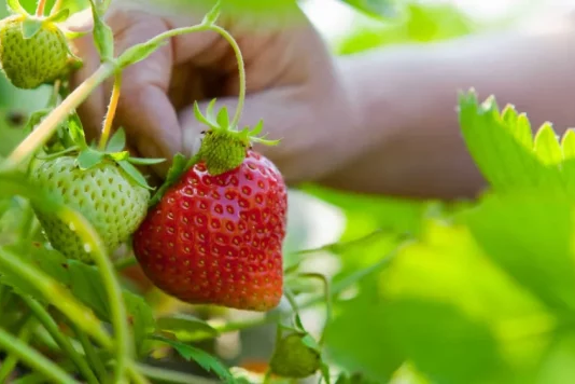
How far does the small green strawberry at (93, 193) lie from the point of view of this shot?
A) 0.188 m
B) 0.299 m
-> B
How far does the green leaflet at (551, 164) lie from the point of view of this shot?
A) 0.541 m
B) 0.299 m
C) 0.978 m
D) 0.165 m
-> B
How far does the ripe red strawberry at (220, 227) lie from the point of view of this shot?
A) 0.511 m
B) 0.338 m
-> B
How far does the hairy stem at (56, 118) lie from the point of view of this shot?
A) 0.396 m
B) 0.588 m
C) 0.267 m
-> C
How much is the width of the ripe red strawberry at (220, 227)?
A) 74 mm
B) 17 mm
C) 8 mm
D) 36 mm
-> D
